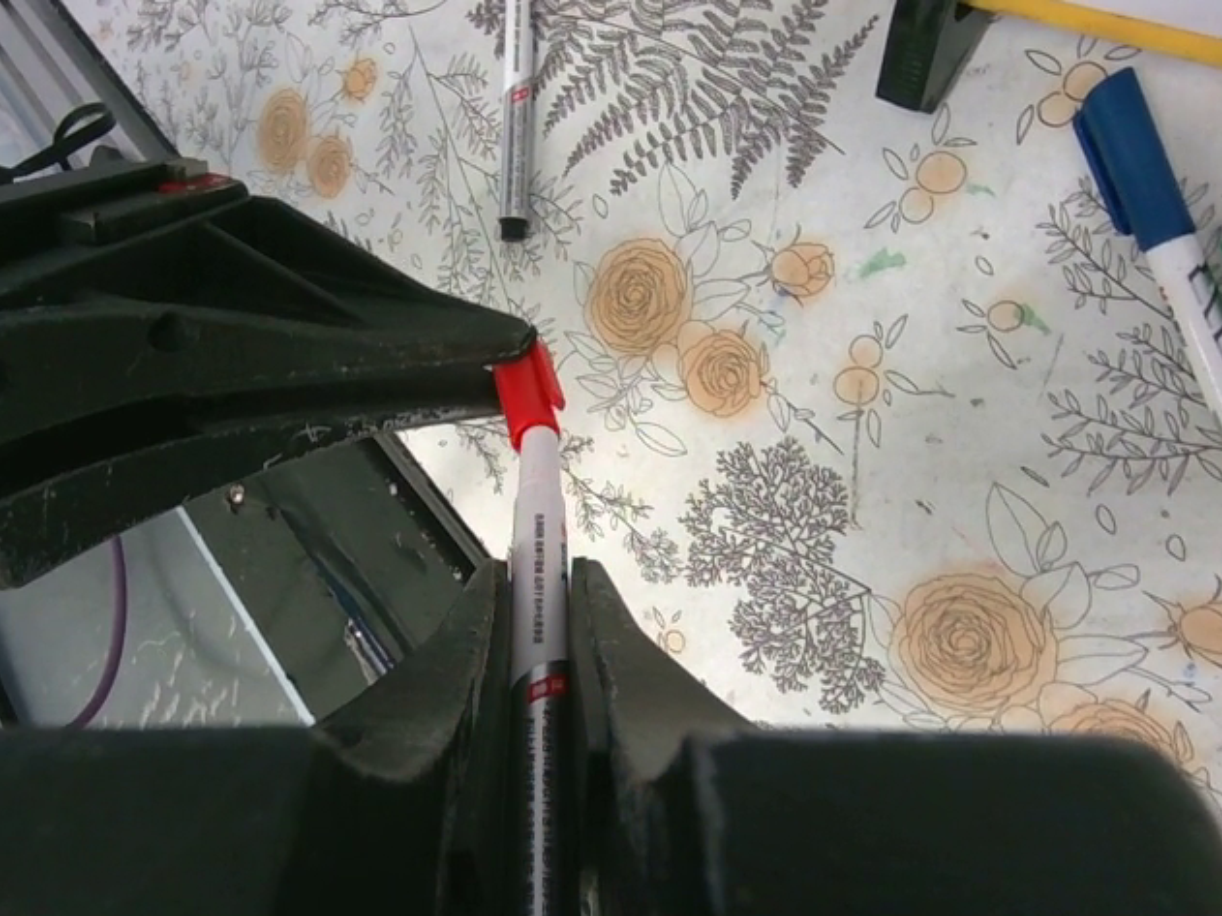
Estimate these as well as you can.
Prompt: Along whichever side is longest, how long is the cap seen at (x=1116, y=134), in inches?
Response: 1.6 in

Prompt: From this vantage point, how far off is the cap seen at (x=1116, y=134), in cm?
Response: 19.3 cm

